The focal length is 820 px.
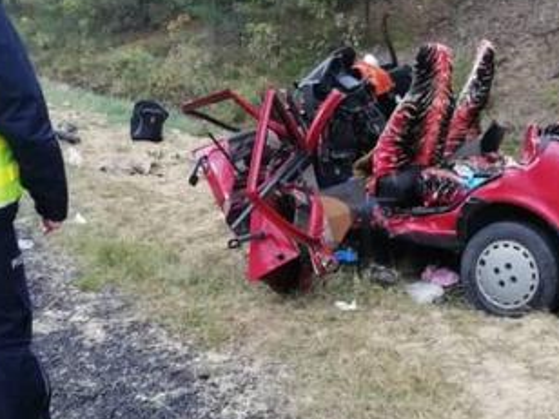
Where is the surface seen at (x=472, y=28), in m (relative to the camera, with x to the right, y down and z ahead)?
(3.35, -3.14, 13.98)

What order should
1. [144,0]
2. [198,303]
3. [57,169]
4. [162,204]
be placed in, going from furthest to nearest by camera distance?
[144,0] → [162,204] → [198,303] → [57,169]

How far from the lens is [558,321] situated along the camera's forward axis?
188 inches

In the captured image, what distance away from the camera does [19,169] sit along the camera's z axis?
9.78ft

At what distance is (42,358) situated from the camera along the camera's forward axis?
445cm

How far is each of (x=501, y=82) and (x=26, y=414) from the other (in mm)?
10005

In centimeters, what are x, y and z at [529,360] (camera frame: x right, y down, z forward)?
(133, 80, 424)

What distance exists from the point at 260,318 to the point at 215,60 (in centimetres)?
1238

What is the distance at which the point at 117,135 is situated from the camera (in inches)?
448

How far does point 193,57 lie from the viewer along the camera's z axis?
17.0m

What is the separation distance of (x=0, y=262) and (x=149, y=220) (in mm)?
4175

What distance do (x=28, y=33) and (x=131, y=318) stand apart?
67.6 feet

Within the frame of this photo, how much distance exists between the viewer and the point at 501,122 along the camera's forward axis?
10678 mm

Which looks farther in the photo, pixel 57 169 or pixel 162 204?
pixel 162 204

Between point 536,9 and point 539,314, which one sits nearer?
point 539,314

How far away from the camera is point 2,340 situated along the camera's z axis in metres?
3.02

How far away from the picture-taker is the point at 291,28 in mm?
15978

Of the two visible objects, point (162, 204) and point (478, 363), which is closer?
point (478, 363)

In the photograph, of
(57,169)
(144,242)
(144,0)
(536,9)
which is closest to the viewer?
(57,169)

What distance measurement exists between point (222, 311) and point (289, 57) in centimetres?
1110

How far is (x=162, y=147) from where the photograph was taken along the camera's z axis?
10.5m

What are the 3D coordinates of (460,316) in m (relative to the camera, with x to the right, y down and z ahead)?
(1.11, 0.66, 4.91)

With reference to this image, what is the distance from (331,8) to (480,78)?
9347 millimetres
